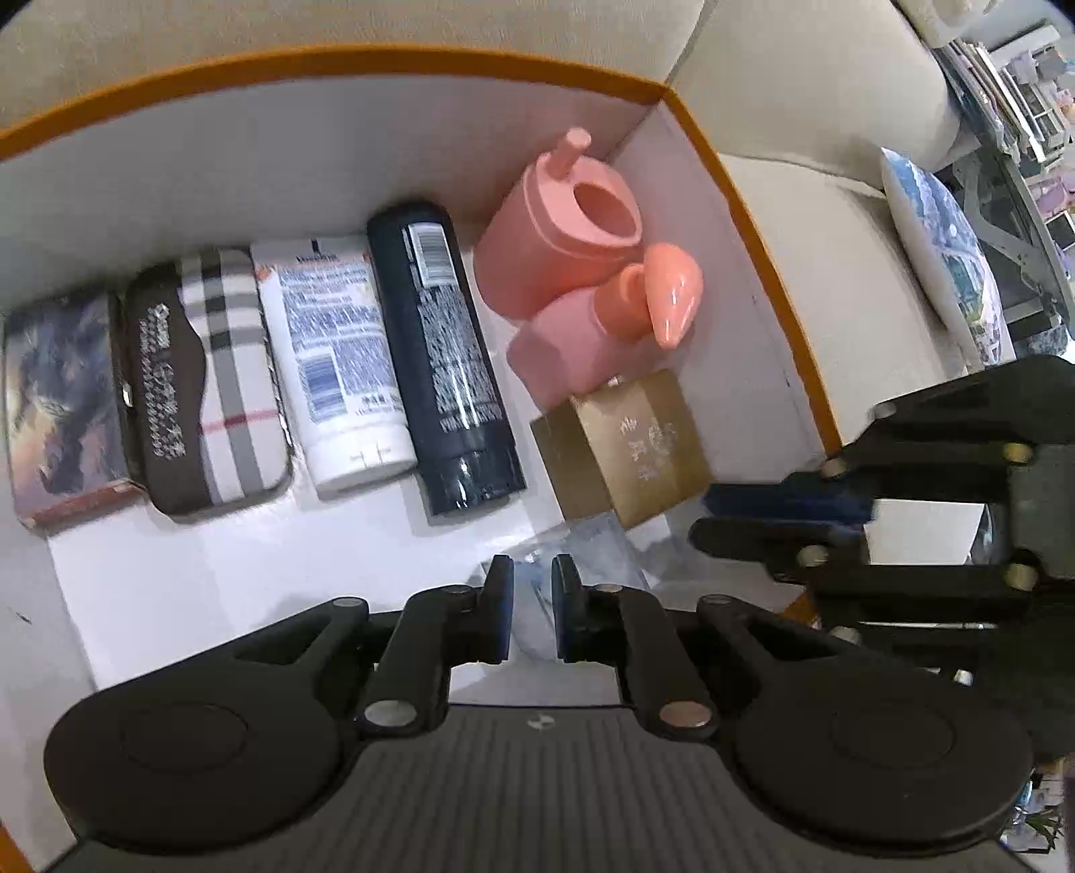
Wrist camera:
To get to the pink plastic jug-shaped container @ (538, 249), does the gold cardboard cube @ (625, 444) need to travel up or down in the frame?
up
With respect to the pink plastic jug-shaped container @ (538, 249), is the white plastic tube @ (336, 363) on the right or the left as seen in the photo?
left
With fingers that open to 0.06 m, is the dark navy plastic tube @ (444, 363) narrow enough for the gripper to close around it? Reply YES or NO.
YES
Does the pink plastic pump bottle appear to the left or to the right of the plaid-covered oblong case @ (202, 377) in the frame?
right
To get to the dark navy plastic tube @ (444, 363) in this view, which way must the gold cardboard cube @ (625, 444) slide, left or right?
left
